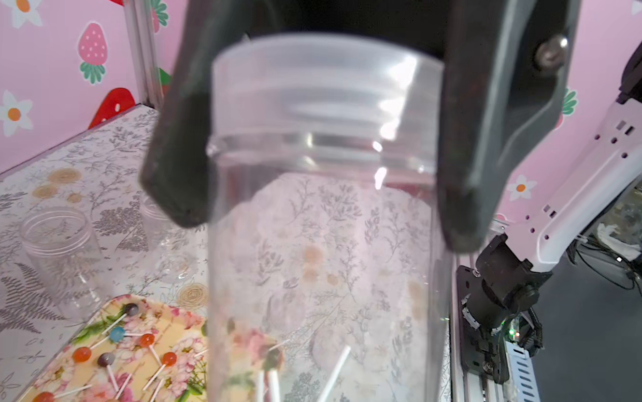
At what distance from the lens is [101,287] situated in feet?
1.44

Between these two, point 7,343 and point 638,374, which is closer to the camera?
point 7,343

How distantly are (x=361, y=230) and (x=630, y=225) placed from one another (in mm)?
998

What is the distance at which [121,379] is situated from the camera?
35.6 cm

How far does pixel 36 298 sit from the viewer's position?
16.50 inches

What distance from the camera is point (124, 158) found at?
643 millimetres

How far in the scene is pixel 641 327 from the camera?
1.708ft

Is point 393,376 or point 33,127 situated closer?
point 393,376

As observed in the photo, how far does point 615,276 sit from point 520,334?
363 mm

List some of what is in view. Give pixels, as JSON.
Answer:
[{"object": "clear plastic jar", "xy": [321, 234]}]

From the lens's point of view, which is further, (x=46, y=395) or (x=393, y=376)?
(x=46, y=395)

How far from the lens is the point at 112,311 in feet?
1.36

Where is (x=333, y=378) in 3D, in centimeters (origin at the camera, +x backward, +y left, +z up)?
(-6.3, -0.3, -3.4)

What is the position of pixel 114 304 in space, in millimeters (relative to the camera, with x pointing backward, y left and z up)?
(-421, 248, -120)

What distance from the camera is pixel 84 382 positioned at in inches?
13.83

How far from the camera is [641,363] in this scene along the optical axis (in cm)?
46.1

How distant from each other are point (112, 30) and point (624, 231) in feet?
3.90
